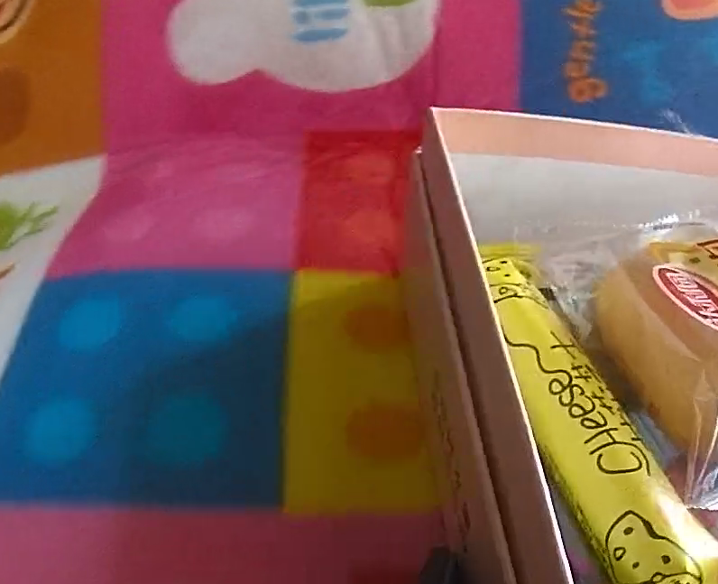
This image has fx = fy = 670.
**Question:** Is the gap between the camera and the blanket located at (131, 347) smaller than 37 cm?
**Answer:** Yes

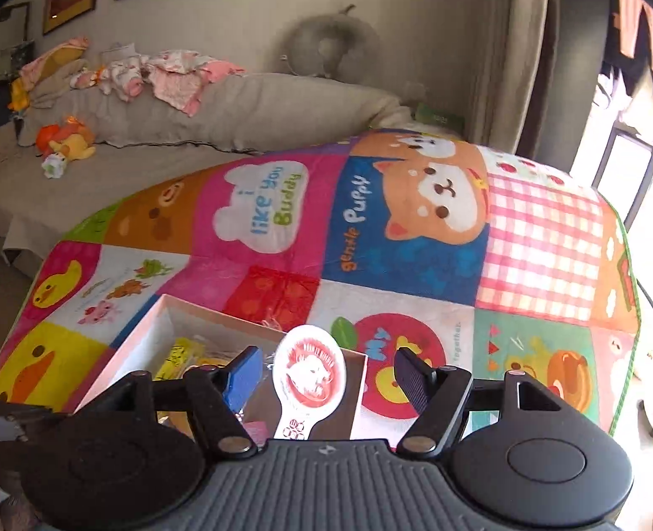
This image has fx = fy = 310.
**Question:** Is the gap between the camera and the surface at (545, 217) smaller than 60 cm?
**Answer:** Yes

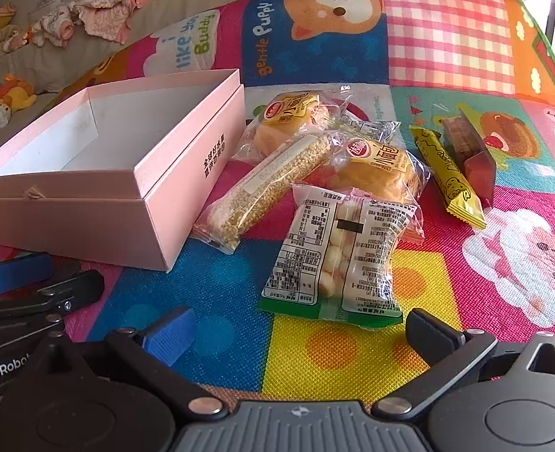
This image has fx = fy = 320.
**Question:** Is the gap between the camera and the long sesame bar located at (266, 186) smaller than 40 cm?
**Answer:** Yes

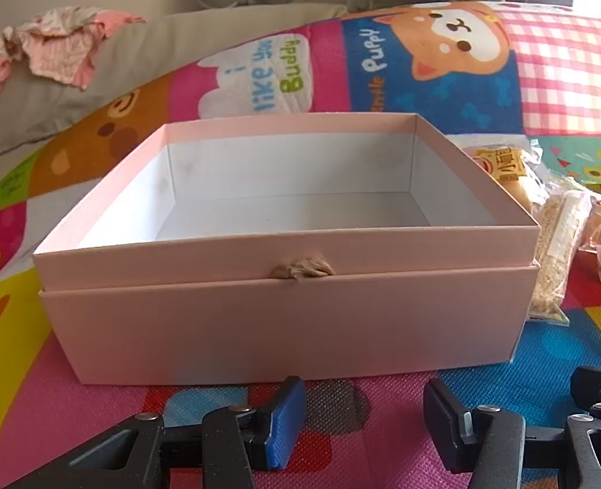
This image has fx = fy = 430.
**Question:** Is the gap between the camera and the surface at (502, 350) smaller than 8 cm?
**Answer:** No

